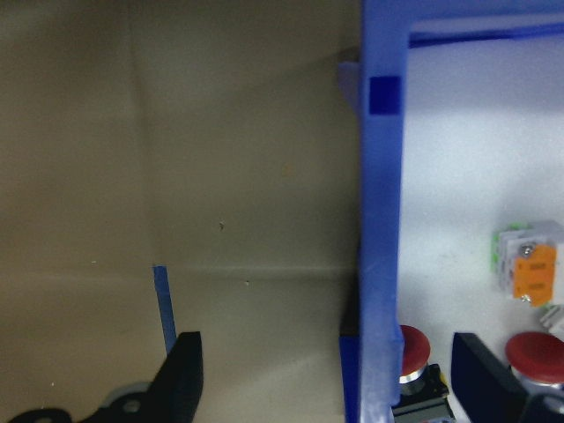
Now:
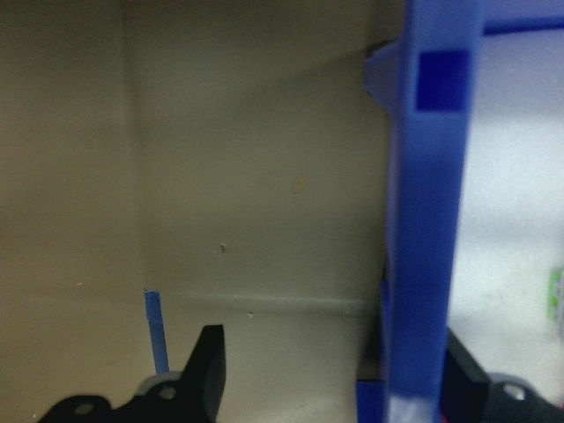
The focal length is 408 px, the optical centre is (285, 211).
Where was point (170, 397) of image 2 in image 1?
on the gripper
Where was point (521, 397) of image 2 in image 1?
on the gripper
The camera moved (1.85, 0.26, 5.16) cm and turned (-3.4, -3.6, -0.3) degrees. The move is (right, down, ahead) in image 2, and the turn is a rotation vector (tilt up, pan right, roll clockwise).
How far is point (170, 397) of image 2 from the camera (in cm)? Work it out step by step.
Match in image 1: it moves with the camera, so can't triangulate
Depth ≈ 10.4 cm
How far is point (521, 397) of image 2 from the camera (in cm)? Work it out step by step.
Match in image 1: it moves with the camera, so can't triangulate
Depth ≈ 10.0 cm
